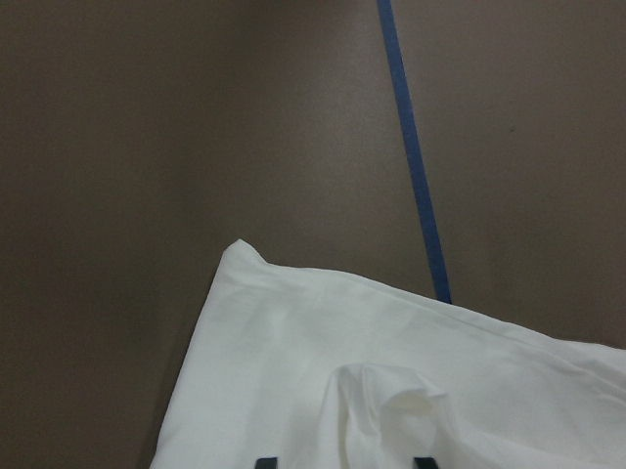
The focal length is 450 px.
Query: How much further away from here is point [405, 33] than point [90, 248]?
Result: 2.5 inches
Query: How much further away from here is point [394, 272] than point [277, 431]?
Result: 1.4 inches
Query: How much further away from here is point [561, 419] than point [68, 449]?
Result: 1.6 inches
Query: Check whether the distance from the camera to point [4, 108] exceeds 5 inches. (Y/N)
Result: Y
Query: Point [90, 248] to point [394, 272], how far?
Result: 6.7 inches
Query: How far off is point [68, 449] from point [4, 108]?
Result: 7.3 inches
